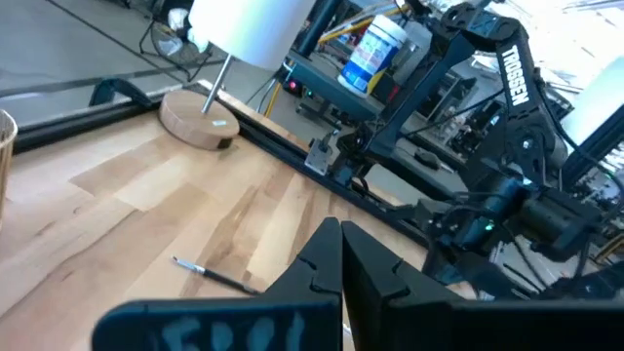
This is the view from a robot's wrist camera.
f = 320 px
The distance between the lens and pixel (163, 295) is 29.8 cm.
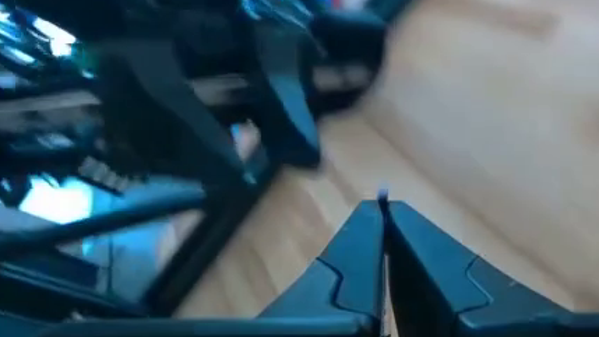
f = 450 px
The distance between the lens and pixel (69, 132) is 20.4 cm.
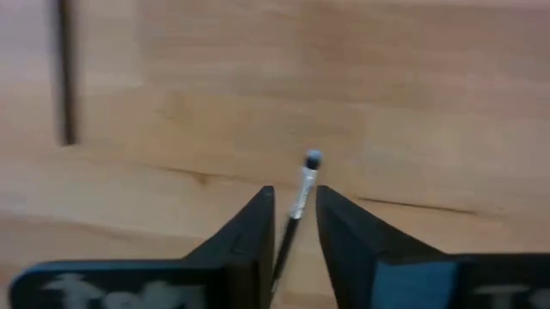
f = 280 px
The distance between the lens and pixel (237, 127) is 15.4 cm.
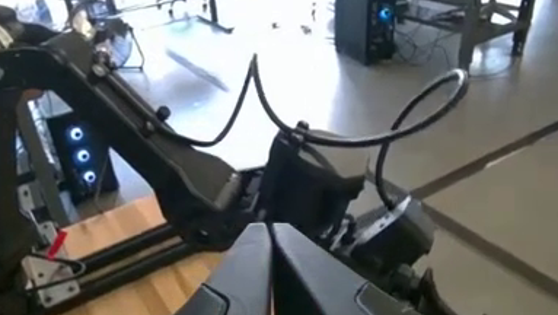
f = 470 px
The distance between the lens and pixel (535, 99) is 295.9 cm.
